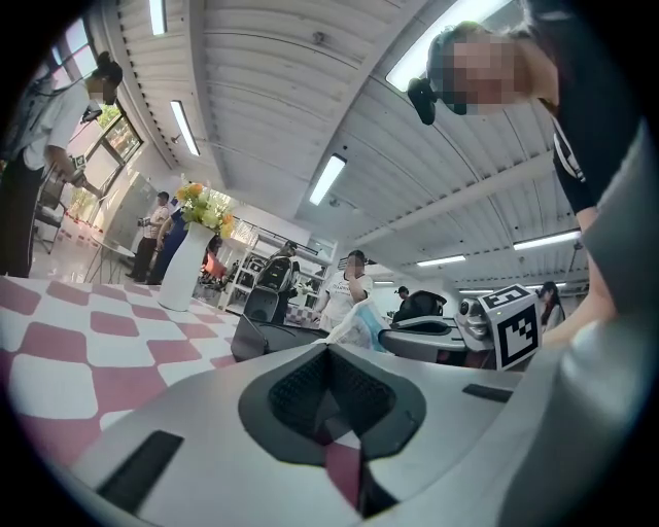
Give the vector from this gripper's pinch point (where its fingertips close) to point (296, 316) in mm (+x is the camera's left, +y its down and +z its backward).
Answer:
(470, 666, -1873)

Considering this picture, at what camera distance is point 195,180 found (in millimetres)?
3254

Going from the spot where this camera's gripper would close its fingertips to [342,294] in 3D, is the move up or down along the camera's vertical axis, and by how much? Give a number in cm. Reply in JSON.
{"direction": "down", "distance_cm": 26.5}

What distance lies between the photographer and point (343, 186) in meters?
2.632

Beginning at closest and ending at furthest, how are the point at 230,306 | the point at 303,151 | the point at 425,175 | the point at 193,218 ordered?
the point at 193,218
the point at 425,175
the point at 303,151
the point at 230,306

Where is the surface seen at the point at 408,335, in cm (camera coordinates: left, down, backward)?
(-9.7, 9.0, -17.2)

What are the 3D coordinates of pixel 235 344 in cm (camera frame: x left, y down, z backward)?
(19.2, 16.5, -26.3)

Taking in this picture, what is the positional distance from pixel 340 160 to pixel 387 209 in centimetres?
155.2

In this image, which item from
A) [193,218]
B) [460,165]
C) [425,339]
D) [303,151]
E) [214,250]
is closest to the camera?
[425,339]

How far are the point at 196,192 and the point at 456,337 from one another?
1.994ft

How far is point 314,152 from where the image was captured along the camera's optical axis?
6.772ft

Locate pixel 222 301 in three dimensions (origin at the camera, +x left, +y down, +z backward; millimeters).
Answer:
(2304, 824, -2890)

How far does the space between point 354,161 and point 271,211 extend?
2935 millimetres

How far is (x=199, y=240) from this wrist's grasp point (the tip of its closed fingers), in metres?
0.458

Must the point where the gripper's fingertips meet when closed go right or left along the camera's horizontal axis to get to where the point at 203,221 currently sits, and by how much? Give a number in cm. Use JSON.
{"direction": "left", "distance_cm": 34.4}

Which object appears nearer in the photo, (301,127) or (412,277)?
(301,127)

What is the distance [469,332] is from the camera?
14.0 cm

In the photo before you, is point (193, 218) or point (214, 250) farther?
point (214, 250)

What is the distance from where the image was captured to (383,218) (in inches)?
124.68

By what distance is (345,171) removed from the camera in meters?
2.277

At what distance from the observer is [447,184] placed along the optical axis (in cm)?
181.5

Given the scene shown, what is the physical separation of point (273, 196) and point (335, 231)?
1.932 m

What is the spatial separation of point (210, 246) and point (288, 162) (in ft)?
11.350

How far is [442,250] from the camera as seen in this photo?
347.0cm

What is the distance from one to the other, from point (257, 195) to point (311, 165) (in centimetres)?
220.4

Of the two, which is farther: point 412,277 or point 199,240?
point 412,277

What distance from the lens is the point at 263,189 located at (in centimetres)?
334.7
